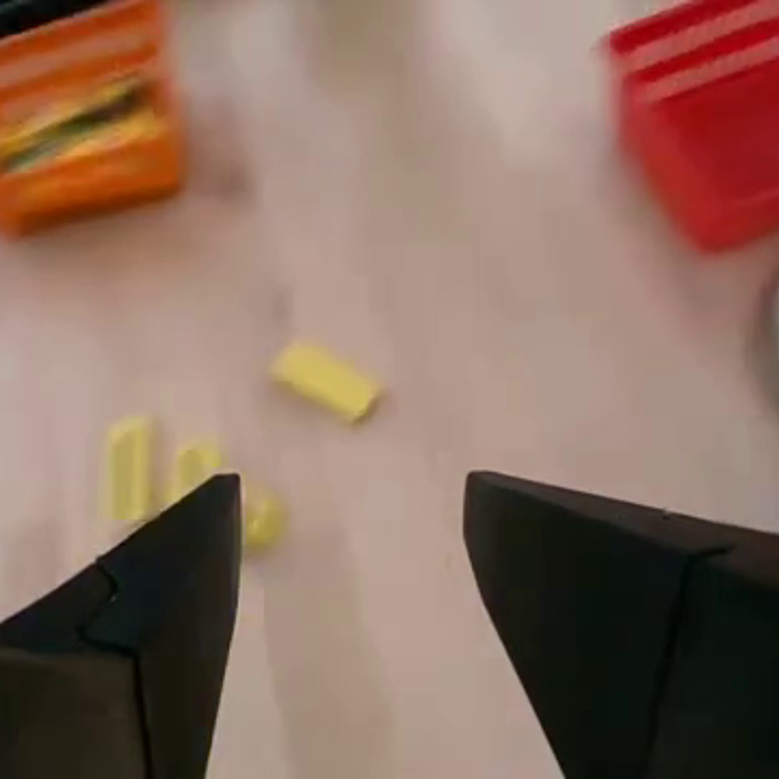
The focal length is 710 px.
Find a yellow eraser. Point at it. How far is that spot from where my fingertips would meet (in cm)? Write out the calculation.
Where the fingertips would meet: pixel (364, 508), depth ≈ 10.9 cm
Yellow eraser: pixel (321, 377), depth ≈ 35.2 cm
Forward = object depth - fingertip depth = 35.2 - 10.9 = 24.3 cm
Right of the fingertips ≈ 0.2 cm
Down from the fingertips ≈ -2.4 cm
Distance = sqrt(forward^2 + right^2 + down^2) = sqrt(24.3^2 + 0.2^2 + (-2.4)^2) = 24.4 cm
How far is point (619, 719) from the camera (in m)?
0.066
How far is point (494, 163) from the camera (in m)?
0.388
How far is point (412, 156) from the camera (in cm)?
40.1
